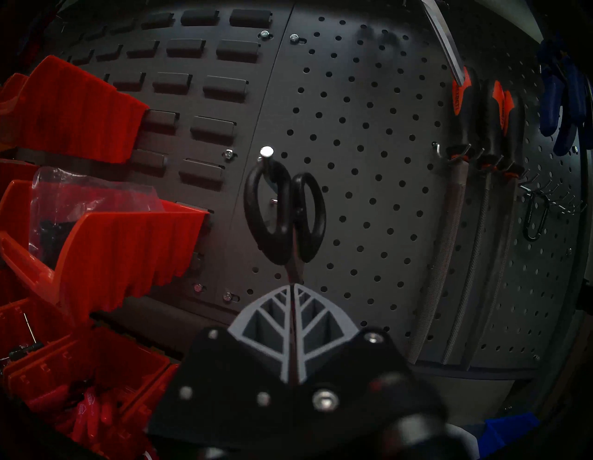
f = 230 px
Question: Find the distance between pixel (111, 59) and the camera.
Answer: Roughly 0.254 m.

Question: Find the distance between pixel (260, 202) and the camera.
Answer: Roughly 0.240 m.

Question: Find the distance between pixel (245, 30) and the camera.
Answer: Roughly 0.237 m.

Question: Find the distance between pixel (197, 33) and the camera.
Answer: Roughly 0.242 m.

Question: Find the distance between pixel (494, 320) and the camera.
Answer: Roughly 0.219 m.

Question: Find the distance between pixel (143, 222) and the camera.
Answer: Roughly 0.145 m.

